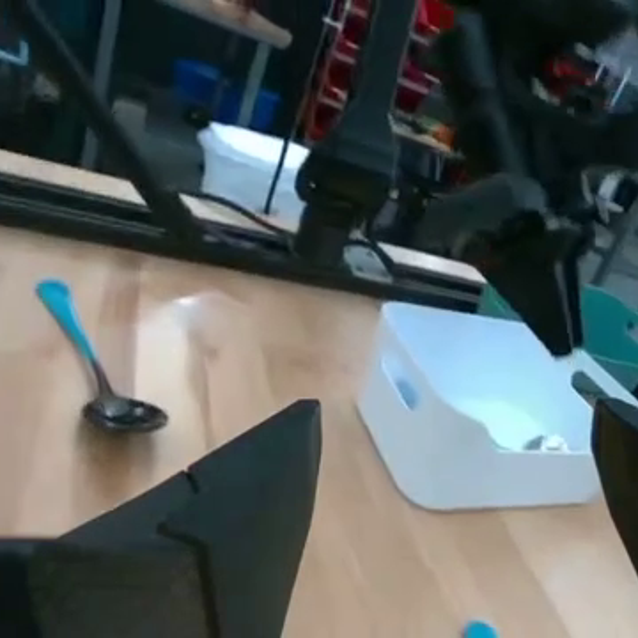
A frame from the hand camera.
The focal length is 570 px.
[request] After turning this image 90 degrees to the left, is the blue handle at [52, 291] in the bottom or top half?
[reply] bottom
[request] Would a small pan to the left move the blue handle at [52, 291] closer to the edge of the picture?
[reply] no
